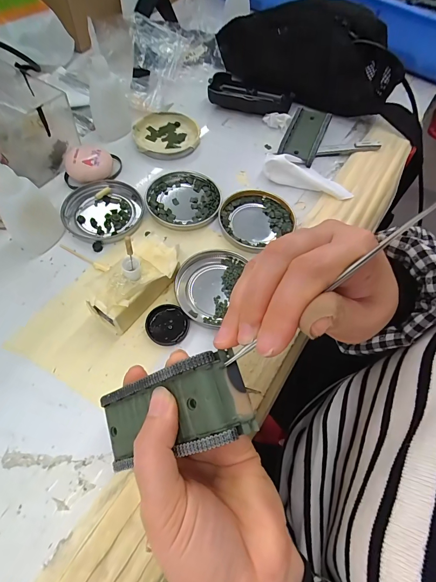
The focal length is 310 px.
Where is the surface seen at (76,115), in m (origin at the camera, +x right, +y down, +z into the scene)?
(-0.174, -0.216, 0.388)

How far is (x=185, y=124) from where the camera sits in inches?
15.81

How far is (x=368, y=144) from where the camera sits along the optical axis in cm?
39.7

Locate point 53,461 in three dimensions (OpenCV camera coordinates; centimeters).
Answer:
(-11.4, 11.8, 21.8)

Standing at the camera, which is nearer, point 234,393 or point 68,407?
point 234,393

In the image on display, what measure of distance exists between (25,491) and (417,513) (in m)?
0.231

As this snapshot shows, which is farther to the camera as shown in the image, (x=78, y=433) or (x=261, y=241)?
(x=261, y=241)

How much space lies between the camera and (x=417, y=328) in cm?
20.7

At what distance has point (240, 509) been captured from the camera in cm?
16.4

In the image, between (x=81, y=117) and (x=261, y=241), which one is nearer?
(x=261, y=241)

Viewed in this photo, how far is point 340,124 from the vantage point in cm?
43.4

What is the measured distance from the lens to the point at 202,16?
0.539m

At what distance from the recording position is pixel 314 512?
0.887 ft

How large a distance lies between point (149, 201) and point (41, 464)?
252 mm

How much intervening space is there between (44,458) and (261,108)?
45.0 centimetres

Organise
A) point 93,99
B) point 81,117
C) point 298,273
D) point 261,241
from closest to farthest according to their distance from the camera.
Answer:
1. point 298,273
2. point 261,241
3. point 93,99
4. point 81,117

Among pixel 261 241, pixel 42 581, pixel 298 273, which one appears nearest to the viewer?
pixel 298 273

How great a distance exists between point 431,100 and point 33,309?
24.26 inches

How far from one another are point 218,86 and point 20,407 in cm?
44.9

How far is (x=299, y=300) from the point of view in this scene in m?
0.140

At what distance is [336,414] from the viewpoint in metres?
0.282

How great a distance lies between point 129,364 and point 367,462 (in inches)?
7.09

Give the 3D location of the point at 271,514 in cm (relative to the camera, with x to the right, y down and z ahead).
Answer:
(2.8, 11.5, 16.2)
